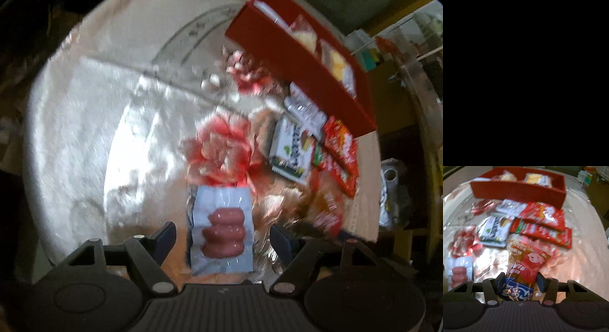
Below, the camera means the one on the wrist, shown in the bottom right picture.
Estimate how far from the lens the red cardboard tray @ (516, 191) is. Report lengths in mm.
210 mm.
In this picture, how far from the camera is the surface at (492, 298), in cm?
5.8 cm.
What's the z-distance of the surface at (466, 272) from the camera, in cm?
15.5 cm.
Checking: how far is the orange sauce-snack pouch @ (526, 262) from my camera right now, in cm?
13.0 cm.
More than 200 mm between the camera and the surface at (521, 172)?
Yes.
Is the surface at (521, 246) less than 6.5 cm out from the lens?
No.
